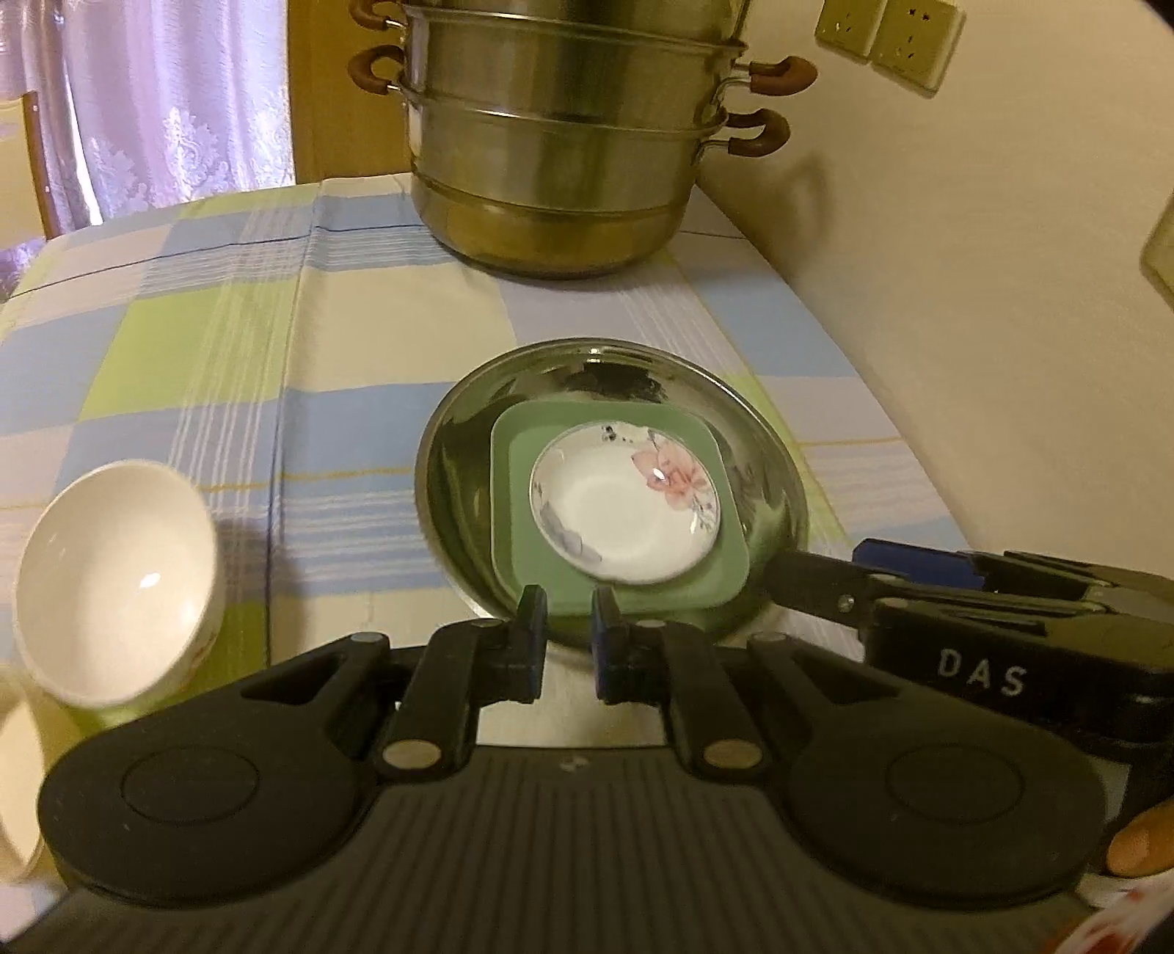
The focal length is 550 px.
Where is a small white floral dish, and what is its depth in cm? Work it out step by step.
Position in the image: (621, 501)
Edges: (530, 488), (719, 516)
Size in pixels = sqrt((719 - 530)^2 + (516 - 488)^2) = 191 px
Physical size ≈ 10.5 cm
Distance from the camera = focal length * physical size / size in pixels = 550 * 10.5 / 191 = 30.2 cm
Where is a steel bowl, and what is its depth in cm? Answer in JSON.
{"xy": [593, 369], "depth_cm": 34.2}
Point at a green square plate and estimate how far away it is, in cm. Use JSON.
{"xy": [523, 558], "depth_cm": 28.4}
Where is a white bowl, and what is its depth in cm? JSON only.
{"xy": [119, 581], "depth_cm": 20.8}
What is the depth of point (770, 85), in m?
0.315
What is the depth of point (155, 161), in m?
0.975
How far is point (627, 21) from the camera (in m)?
0.272
